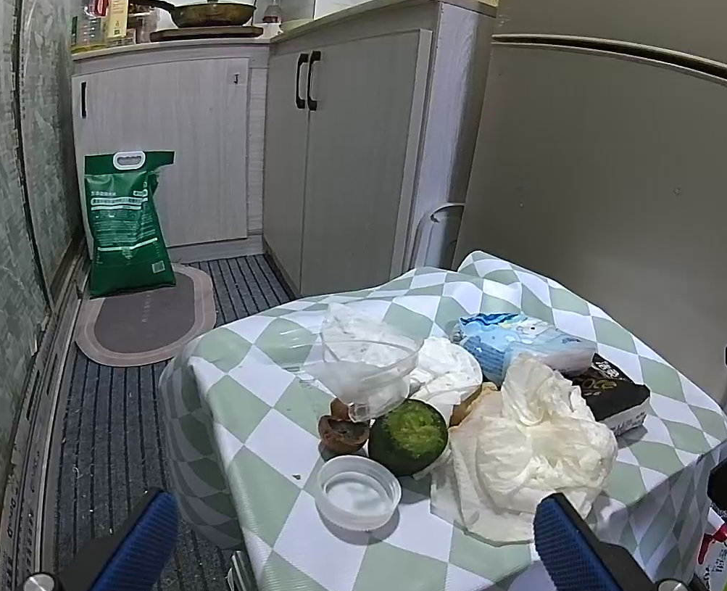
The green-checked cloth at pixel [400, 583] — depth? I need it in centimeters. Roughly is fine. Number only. 12
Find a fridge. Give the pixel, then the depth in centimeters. [646, 177], 33 cm
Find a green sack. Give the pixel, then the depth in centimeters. [127, 221], 113 cm
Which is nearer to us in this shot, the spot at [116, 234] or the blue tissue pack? blue tissue pack
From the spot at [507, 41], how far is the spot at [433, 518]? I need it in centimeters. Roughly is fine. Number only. 52
